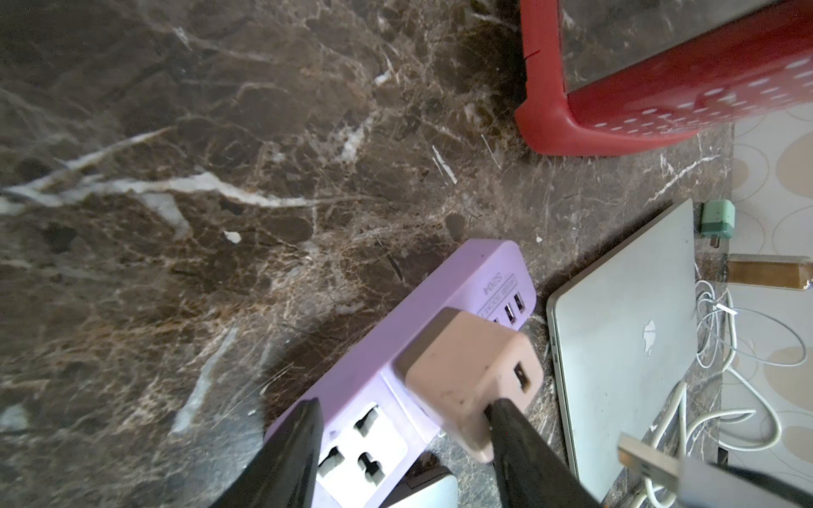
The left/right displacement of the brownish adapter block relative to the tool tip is 1 inch to the right.
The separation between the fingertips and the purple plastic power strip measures 3 inches.
